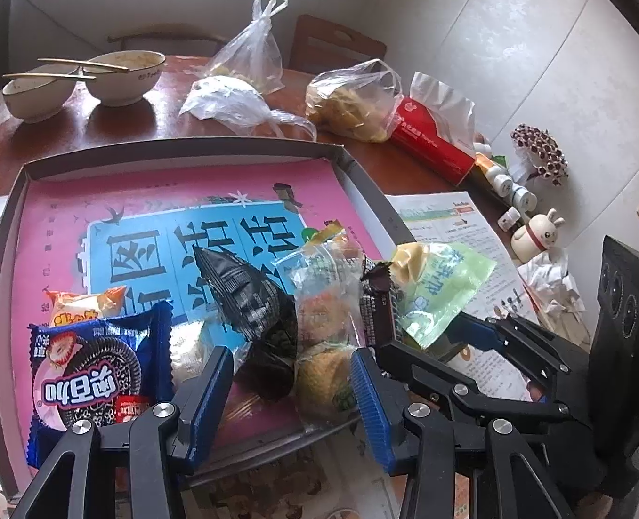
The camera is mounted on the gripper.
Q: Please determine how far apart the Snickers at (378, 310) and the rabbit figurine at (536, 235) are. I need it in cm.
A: 43.2 centimeters.
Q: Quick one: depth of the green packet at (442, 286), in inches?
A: 7.4 inches.
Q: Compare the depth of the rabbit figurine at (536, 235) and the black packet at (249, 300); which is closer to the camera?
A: The black packet.
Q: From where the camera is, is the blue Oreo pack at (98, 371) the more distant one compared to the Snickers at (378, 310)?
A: No.
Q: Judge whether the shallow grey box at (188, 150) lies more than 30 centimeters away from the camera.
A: No.
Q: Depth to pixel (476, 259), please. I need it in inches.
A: 7.5 inches.
